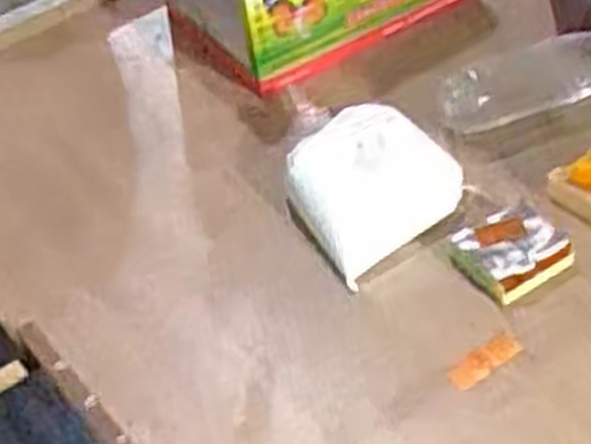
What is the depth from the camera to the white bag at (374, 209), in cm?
76.7
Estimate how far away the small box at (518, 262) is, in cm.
71.9
